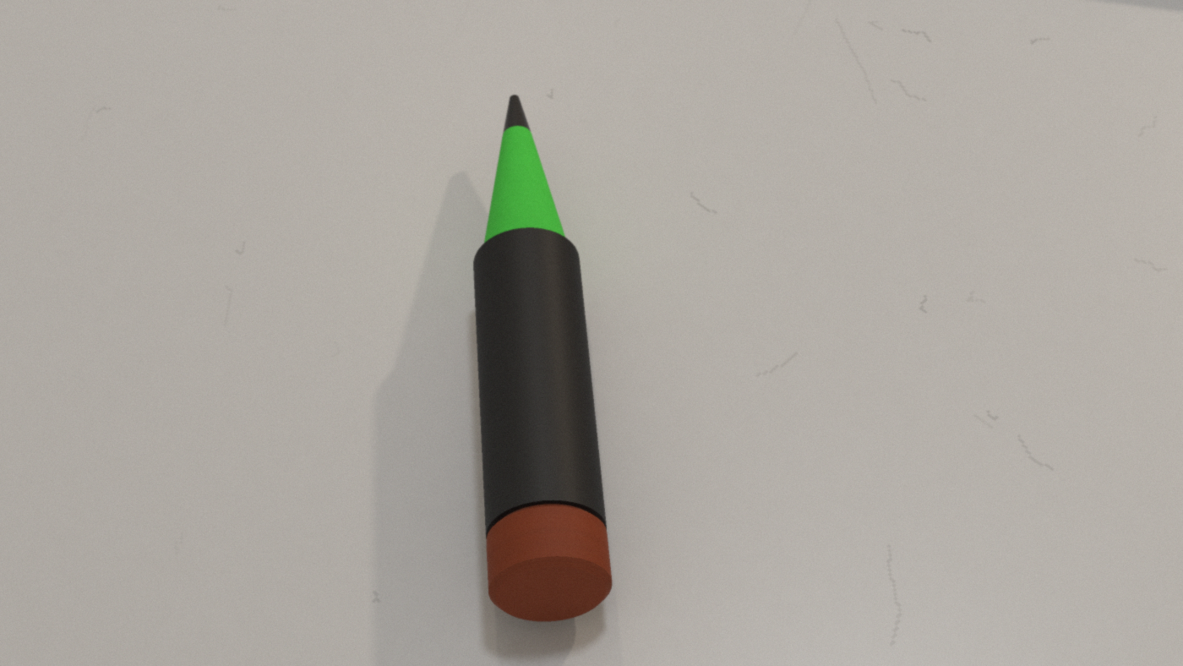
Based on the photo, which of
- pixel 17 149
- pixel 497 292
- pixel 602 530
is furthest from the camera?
pixel 17 149

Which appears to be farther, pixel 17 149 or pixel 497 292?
pixel 17 149

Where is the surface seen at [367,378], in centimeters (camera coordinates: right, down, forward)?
(-3.6, 0.7, 26.4)

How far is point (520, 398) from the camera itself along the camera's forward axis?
9.42 inches

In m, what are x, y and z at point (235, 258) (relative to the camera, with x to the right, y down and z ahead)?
(-0.062, -0.013, 0.282)

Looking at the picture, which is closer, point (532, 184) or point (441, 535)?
point (441, 535)

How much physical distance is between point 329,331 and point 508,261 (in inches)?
1.40

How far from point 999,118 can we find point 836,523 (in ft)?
0.304

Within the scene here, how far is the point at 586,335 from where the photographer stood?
254 millimetres

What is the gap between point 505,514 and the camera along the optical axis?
0.230 metres

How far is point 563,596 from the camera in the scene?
229 millimetres

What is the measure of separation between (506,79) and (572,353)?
0.263ft

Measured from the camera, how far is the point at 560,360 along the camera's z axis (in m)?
0.244

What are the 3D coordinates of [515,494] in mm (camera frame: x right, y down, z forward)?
(-11, 23, 230)

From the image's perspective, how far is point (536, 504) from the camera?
8.99 inches

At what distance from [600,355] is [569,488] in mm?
40

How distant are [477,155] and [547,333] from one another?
0.060 meters

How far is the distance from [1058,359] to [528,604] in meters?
0.096

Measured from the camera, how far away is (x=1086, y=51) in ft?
1.002

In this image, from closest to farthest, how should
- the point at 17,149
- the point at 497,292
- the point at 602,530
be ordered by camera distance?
the point at 602,530
the point at 497,292
the point at 17,149

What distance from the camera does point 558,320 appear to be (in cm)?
24.9

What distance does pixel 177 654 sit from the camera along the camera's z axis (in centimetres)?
23.5
